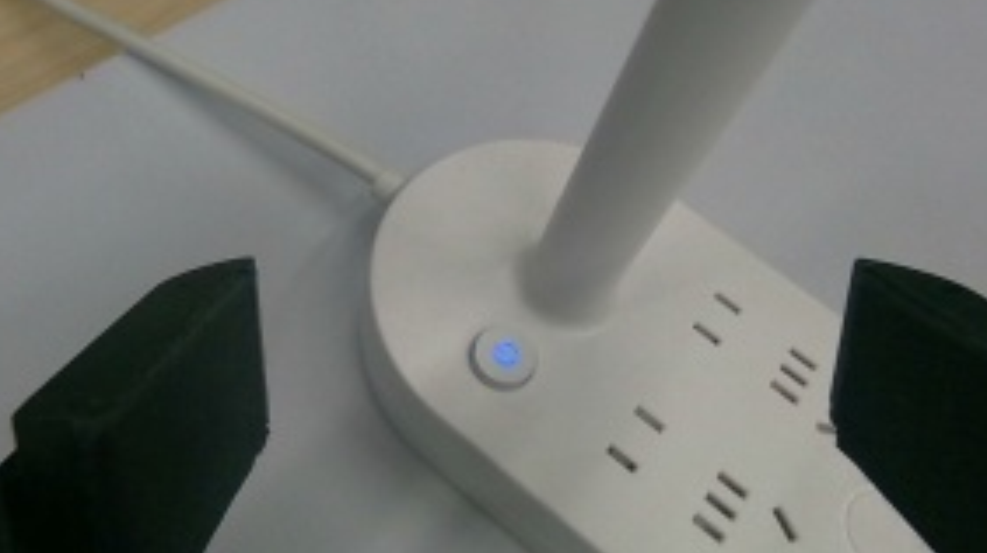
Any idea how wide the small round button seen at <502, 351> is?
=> About 15 mm.
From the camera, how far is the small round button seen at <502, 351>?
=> About 181 mm.
